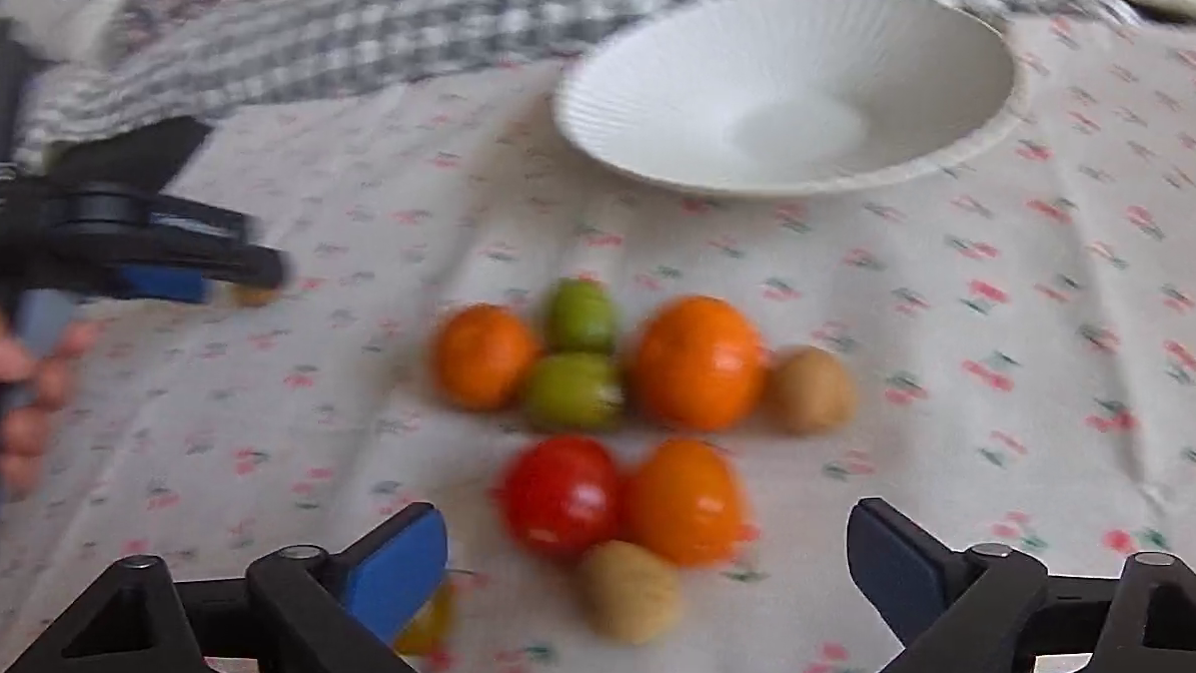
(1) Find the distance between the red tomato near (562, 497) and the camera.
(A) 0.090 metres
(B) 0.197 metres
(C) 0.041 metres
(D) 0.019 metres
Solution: B
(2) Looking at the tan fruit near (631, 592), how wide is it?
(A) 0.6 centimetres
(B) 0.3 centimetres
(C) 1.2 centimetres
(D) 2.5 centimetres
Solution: D
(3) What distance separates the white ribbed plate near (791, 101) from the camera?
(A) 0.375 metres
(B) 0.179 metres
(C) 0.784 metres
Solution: A
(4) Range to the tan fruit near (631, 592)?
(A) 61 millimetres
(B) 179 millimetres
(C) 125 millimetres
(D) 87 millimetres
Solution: B
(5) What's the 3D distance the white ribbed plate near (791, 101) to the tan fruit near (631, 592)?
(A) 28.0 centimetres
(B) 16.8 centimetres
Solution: A
